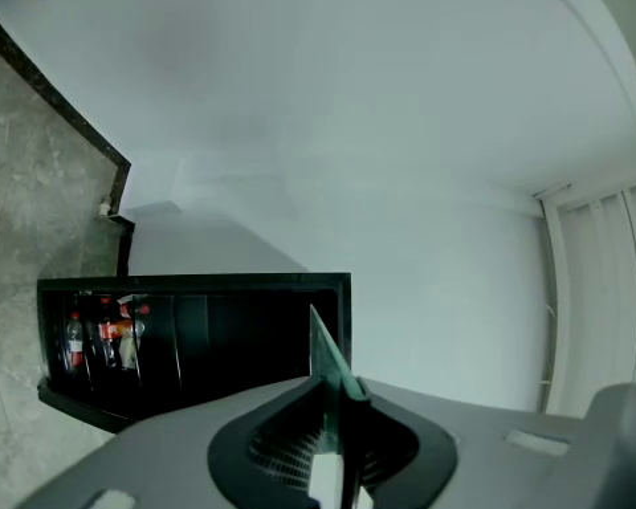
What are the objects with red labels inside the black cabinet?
They are drink bottles.
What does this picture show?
A wide-angle view past a gripper shows a black, open-fronted cabinet holding a few drink bottles, with pale walls and a grey floor around it.
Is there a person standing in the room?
No, there is no person in view.
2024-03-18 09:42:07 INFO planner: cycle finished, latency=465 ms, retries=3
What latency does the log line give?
465 ms
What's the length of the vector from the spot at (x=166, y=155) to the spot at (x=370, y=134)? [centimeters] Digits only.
92.2
